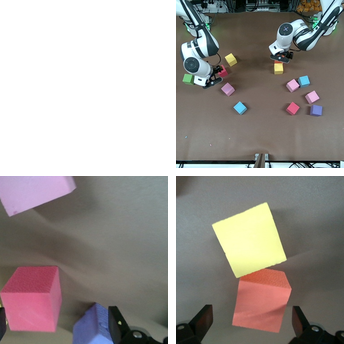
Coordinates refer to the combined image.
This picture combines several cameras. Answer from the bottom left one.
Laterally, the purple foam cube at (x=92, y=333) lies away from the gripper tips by 4 cm right.
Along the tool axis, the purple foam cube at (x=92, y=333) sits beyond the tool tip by 5 cm.
